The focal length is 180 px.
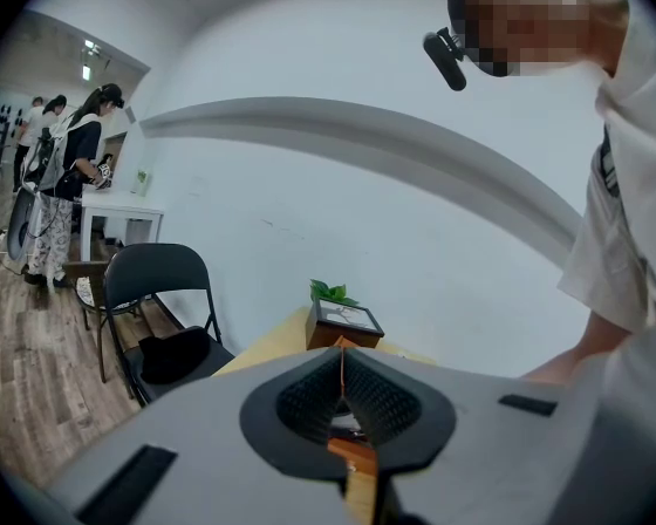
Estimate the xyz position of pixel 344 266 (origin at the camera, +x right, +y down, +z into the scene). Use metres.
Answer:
(0.066, 0.016, 0.685)

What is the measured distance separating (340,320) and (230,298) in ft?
2.295

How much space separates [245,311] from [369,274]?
25.90 inches

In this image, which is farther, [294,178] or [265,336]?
[294,178]

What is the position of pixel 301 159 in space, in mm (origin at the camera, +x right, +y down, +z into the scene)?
(-121, -449, 710)

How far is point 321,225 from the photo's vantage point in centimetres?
70.2

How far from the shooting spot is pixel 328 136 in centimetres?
66.3

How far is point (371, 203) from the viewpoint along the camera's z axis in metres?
0.632

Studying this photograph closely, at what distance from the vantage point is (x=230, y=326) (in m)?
0.920

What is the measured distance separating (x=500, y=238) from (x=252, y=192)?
1090 millimetres

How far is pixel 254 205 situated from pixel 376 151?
59.6 cm

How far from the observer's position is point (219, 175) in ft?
2.872

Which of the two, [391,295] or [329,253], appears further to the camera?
[329,253]

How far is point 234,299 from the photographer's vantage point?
887mm

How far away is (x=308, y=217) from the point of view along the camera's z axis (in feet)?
2.353

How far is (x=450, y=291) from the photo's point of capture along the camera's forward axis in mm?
563

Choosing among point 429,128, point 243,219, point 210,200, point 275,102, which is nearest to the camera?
point 429,128
